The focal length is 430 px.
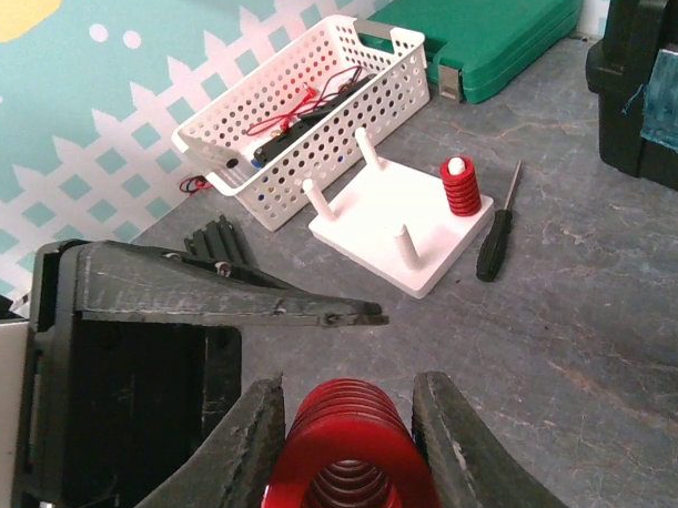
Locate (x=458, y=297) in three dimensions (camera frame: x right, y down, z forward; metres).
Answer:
(0.104, 0.038, 0.376)

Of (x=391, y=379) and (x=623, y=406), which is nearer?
(x=623, y=406)

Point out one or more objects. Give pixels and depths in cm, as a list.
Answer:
- large spring (348, 457): 8.3 cm
- black screwdriver (497, 230): 38.6 cm

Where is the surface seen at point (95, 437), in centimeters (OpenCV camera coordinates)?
(-7.1, 5.3, 12.4)

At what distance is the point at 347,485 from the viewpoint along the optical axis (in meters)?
0.098

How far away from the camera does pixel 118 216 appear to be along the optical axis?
25.46 inches

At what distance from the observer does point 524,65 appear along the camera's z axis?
50.4 cm

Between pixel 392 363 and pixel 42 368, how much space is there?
0.281 metres

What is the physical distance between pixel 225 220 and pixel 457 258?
11.37 inches

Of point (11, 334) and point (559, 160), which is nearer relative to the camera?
point (11, 334)

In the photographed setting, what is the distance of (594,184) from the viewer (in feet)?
1.275

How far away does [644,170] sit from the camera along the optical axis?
36.2 centimetres

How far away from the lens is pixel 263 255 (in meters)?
0.496

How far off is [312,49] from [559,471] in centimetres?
58.6

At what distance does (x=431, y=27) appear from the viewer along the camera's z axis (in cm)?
54.3

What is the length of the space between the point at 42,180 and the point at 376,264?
0.472 meters

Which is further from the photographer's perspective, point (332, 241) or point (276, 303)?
point (332, 241)

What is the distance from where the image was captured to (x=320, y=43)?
622 mm
